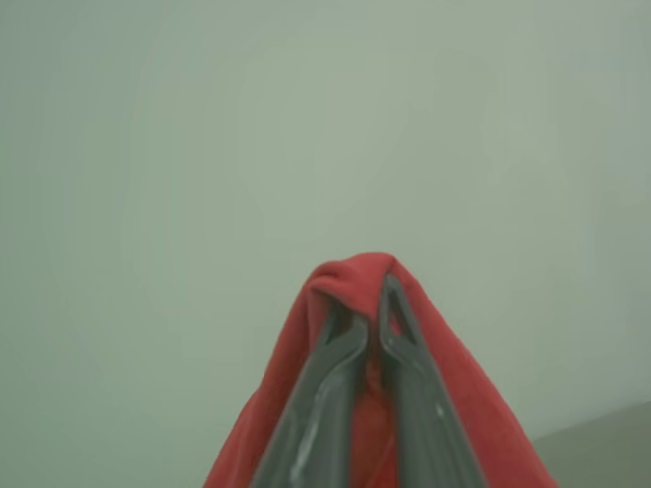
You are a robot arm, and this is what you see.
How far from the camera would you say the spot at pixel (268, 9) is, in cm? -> 59.6
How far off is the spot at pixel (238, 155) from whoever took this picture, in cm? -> 59.3
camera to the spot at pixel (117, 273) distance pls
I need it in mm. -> 533
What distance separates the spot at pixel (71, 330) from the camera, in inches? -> 20.1
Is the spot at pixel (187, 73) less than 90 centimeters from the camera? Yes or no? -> yes
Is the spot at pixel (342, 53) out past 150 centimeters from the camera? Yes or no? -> no
